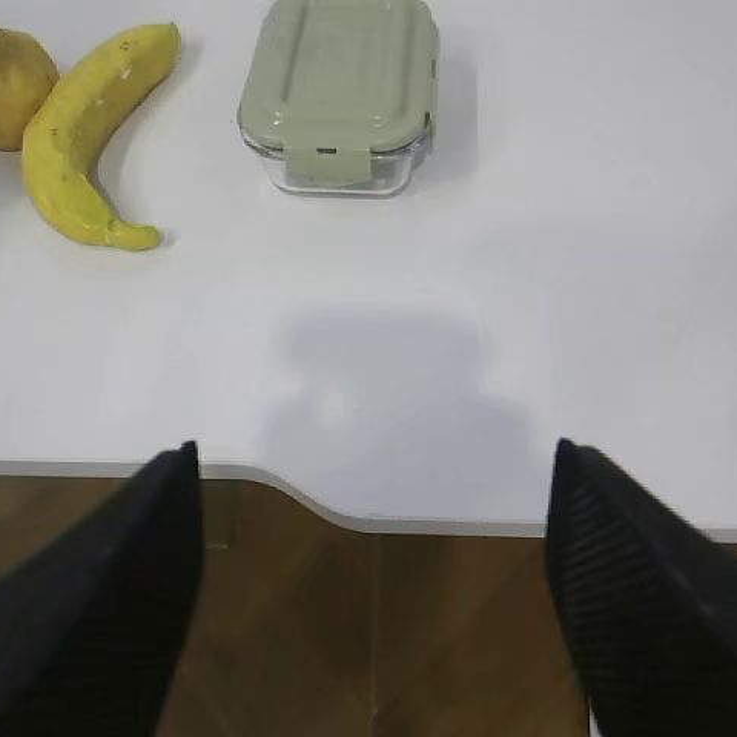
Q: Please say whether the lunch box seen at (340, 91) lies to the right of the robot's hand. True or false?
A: False.
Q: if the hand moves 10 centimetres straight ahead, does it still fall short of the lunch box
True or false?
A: True.
